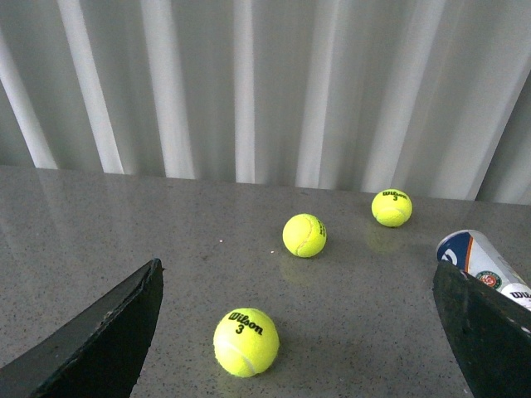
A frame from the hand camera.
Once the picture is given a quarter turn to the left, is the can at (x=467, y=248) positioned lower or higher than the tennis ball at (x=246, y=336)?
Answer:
higher
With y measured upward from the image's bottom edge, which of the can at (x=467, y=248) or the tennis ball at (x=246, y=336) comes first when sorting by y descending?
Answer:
the can
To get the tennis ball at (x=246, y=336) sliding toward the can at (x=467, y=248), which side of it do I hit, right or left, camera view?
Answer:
left
